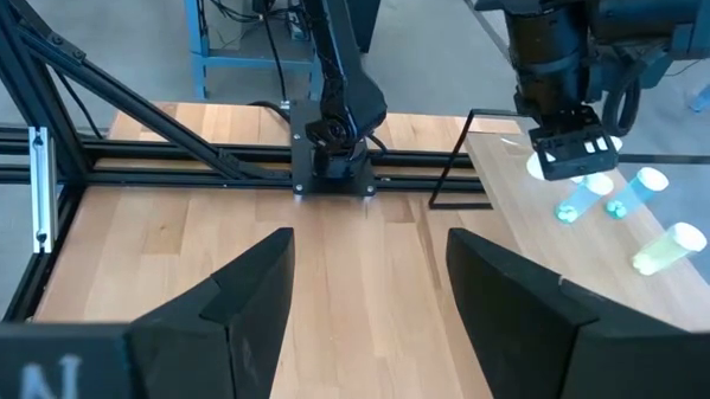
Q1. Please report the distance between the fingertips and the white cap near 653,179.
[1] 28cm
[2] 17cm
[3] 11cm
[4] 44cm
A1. 4

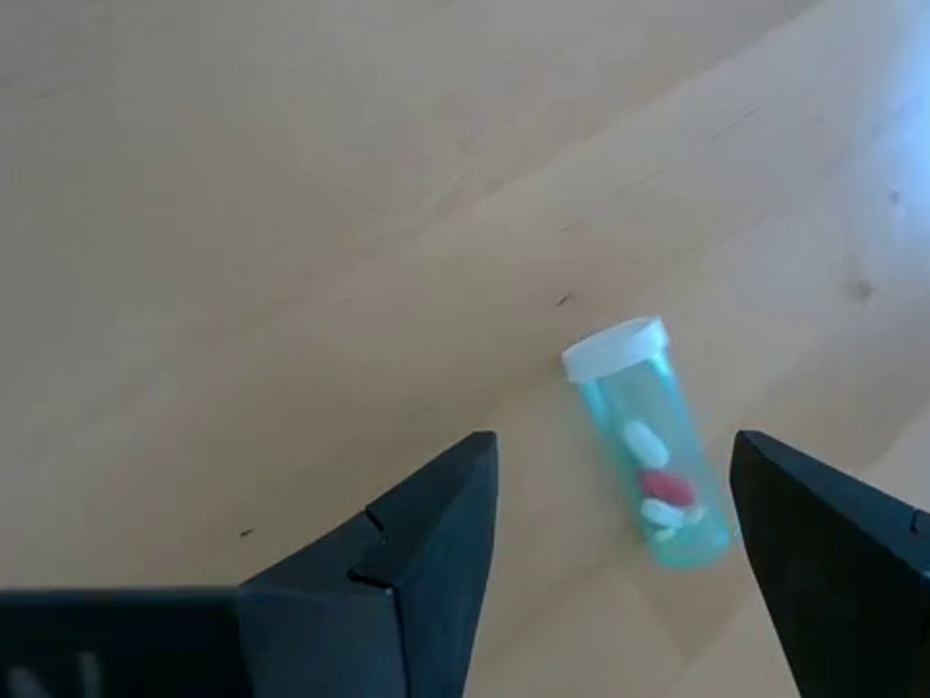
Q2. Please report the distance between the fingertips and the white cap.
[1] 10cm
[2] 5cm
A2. 2

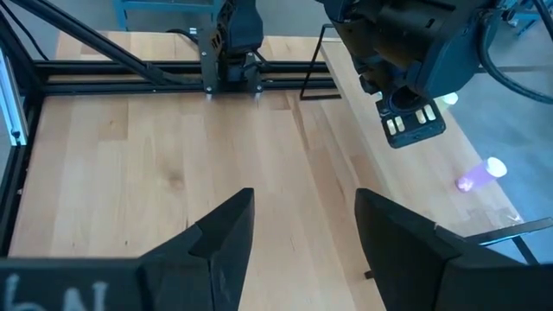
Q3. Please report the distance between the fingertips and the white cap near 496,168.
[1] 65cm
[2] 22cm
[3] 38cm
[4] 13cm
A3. 3

